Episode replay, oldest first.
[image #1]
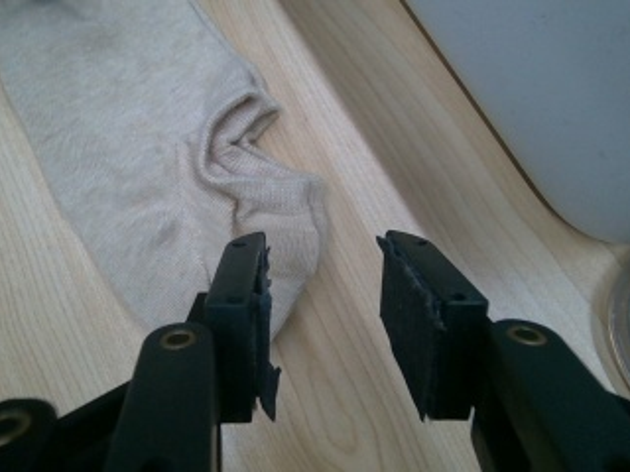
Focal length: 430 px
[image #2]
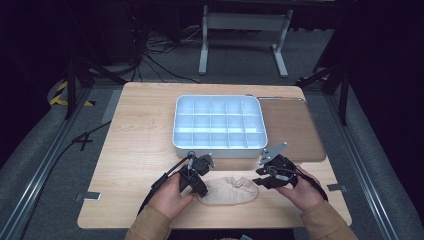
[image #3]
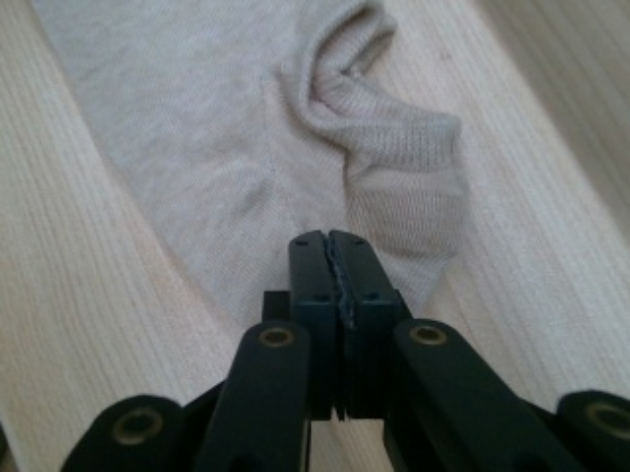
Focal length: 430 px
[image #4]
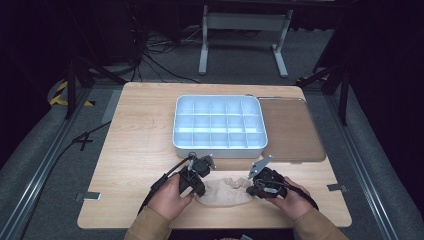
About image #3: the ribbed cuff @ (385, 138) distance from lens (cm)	12.2
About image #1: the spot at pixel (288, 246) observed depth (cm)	15.7
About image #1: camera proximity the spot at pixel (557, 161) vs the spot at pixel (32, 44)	spot at pixel (557, 161)
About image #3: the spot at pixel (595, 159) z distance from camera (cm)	12.2
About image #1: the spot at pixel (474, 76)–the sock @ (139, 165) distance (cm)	13.0
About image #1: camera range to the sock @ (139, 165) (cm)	16.1
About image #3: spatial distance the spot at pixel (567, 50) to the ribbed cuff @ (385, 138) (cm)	5.8
